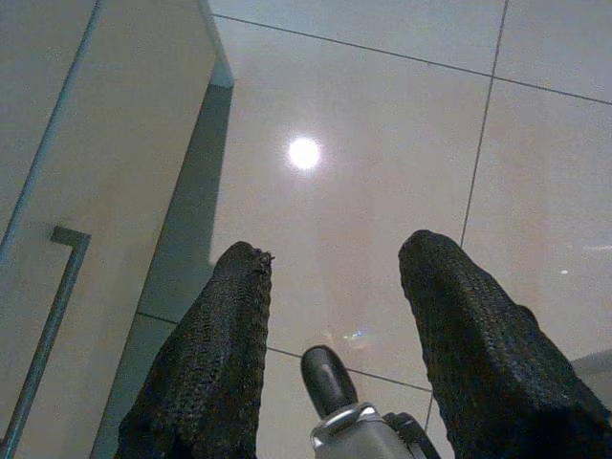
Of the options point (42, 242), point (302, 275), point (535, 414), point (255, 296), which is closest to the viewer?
point (535, 414)

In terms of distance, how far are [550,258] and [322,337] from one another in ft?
1.364

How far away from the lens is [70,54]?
0.278 m

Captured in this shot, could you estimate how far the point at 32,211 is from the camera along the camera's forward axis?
0.277m

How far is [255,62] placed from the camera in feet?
2.360

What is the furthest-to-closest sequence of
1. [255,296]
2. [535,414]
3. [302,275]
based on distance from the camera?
[302,275], [255,296], [535,414]

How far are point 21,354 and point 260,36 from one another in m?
0.640

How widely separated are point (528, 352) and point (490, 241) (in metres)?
0.670

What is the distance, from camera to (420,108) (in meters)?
0.712

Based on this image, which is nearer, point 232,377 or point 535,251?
point 232,377

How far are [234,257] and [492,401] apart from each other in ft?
0.181

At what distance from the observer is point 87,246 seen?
32.2cm

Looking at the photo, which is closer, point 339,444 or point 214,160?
point 339,444

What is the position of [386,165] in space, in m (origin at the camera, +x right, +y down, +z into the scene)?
(0.137, -0.111, 0.690)

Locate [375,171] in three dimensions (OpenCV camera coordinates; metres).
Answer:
(0.116, -0.100, 0.688)

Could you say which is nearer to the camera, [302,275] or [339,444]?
[339,444]

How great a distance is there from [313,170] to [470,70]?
356mm

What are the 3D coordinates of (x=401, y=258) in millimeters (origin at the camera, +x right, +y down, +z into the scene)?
(24, 8, 101)

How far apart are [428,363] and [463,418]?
0.017m

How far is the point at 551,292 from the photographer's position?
66.2 cm

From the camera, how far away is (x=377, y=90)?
71.4cm

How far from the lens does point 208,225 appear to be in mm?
660

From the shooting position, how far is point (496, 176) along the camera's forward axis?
69.4cm
